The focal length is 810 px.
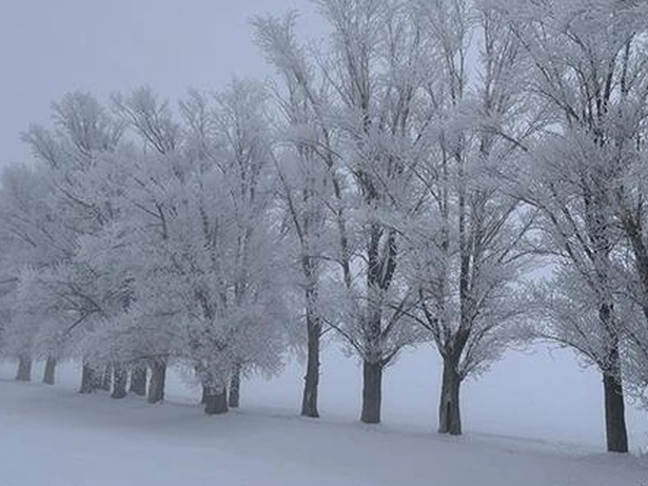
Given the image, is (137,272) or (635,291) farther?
(137,272)

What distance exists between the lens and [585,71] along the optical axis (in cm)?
1356

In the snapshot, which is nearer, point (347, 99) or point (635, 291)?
point (635, 291)

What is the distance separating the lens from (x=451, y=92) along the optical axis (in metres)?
17.6

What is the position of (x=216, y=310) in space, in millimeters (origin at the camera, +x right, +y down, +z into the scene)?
(-2420, 1522, 19014)

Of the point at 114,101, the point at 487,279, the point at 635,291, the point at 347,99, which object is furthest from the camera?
the point at 114,101

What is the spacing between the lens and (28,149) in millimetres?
25570

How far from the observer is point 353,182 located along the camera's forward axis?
19.1m

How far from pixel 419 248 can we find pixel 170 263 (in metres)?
6.64

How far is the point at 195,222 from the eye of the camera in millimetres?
19946

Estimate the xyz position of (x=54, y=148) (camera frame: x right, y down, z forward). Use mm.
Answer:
(-8109, -2897, 25431)

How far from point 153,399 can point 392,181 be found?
1047 cm

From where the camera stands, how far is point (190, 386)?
69.0 feet

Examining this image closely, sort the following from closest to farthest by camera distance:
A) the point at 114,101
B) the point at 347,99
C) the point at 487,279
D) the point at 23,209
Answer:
the point at 487,279
the point at 347,99
the point at 114,101
the point at 23,209

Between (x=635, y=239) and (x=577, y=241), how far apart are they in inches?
44.7

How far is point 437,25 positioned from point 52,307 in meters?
13.5

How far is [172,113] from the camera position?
22.1 metres

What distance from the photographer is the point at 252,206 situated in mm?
20648

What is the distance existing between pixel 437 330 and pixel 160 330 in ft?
22.8

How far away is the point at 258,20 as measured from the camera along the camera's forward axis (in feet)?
62.9

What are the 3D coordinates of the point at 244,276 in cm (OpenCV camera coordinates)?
(-185, 79, 1966)

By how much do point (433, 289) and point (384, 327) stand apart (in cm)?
184

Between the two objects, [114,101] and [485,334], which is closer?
[485,334]
